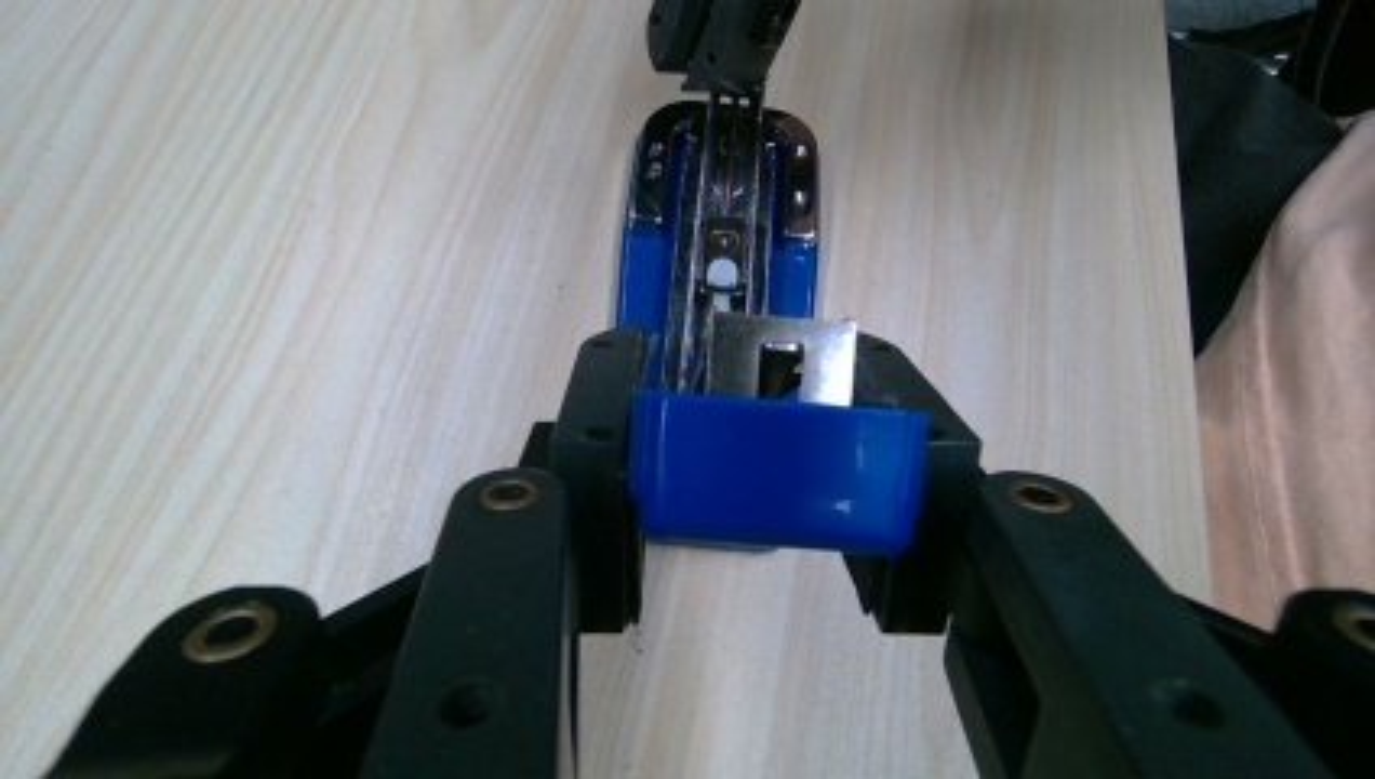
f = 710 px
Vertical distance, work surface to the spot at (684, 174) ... 2 cm
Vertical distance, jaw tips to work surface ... 8 cm
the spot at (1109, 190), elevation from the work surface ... 0 cm
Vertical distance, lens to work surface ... 18 cm
